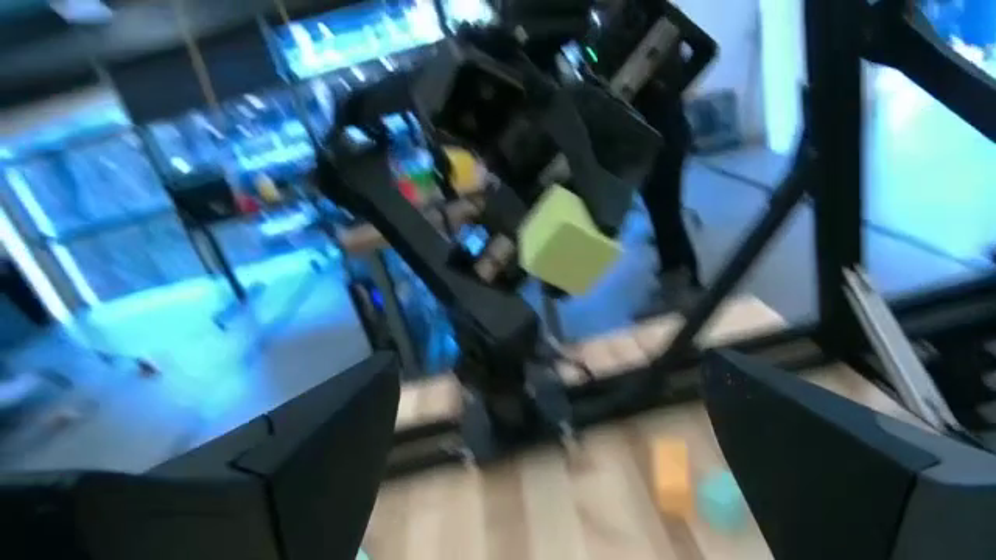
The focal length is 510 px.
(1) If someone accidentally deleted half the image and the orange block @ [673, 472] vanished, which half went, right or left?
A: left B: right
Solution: B
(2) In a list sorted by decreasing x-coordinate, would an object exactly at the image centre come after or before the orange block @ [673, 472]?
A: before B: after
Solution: B
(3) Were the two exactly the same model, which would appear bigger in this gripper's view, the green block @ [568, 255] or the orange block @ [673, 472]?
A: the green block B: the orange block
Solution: A
